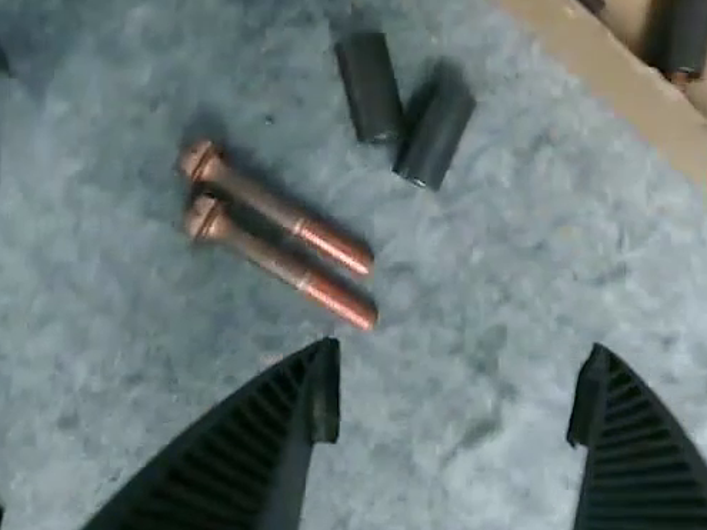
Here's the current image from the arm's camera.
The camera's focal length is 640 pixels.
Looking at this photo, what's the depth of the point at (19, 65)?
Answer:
The depth is 22.4 cm.
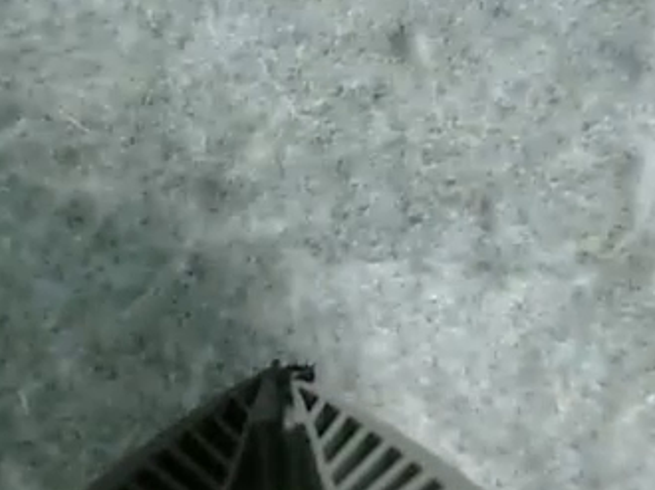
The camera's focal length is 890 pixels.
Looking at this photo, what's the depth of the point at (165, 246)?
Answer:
The depth is 13.6 cm.
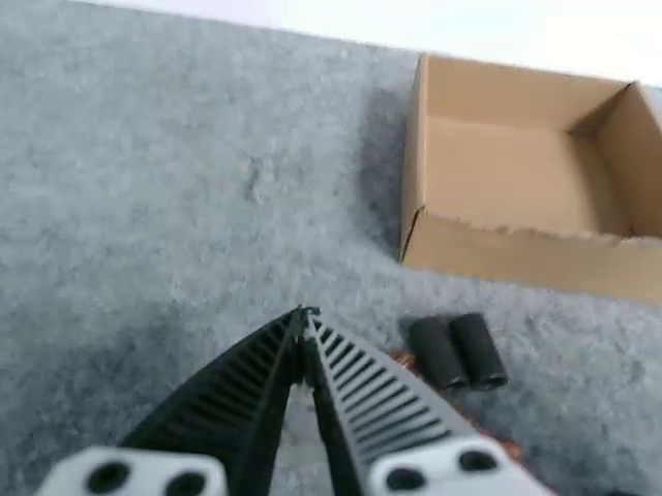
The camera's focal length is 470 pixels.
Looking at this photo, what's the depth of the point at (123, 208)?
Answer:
The depth is 27.9 cm.
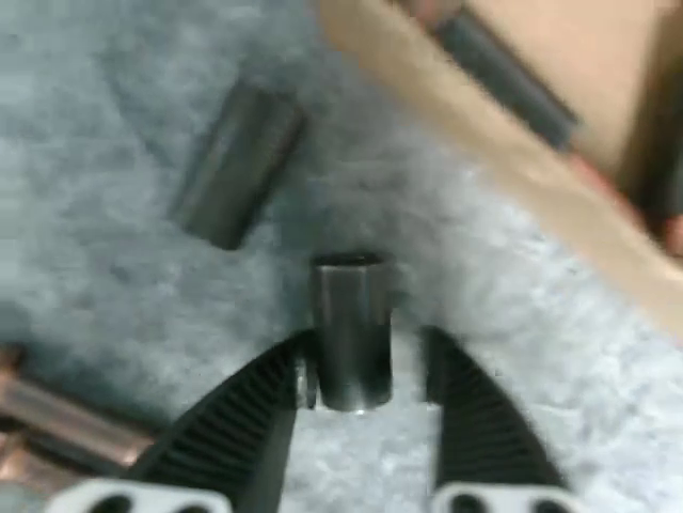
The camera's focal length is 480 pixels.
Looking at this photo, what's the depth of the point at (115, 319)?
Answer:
The depth is 11.4 cm.
